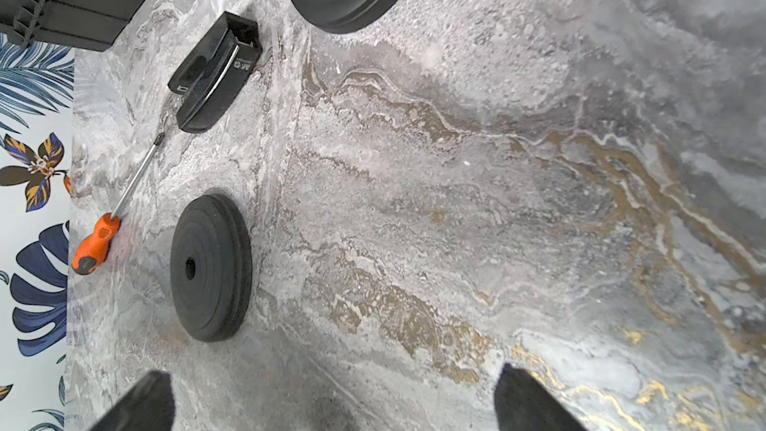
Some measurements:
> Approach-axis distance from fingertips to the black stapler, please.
Estimated 0.249 m.
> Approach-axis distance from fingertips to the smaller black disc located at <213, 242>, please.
Estimated 0.193 m.
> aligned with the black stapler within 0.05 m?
no
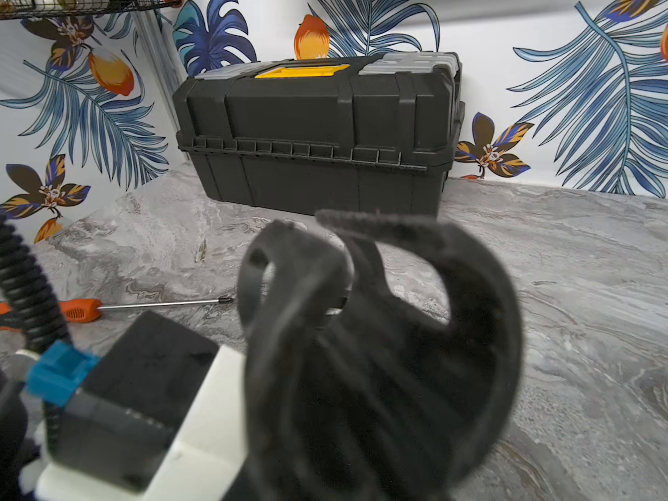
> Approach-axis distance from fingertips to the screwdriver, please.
Estimated 0.194 m.
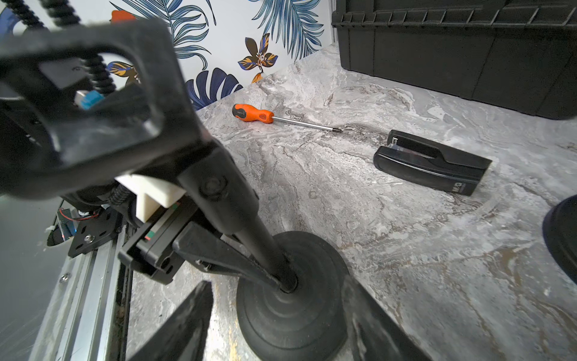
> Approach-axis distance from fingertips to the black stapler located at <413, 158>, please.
Estimated 0.153 m.
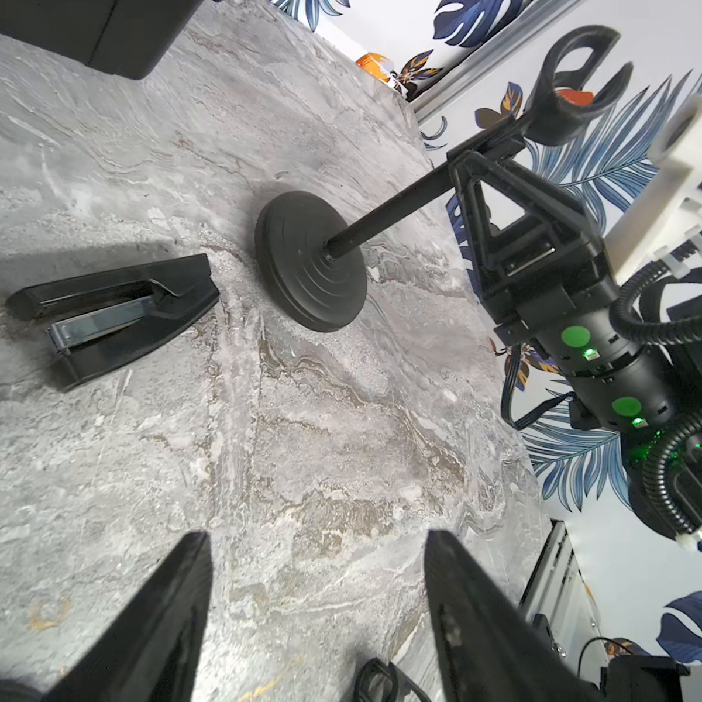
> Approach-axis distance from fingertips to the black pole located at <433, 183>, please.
Estimated 0.216 m.
